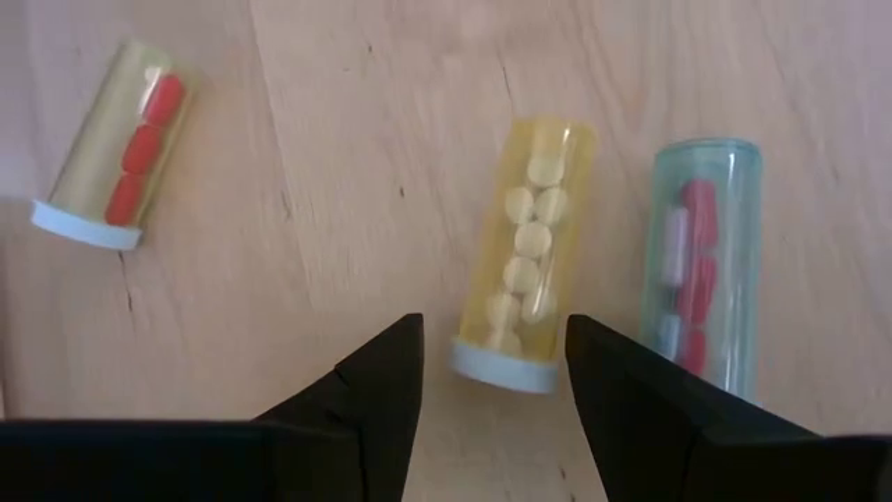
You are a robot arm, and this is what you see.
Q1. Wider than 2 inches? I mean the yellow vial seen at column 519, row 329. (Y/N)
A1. N

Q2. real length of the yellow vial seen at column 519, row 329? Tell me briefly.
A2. 2.9 inches end to end.

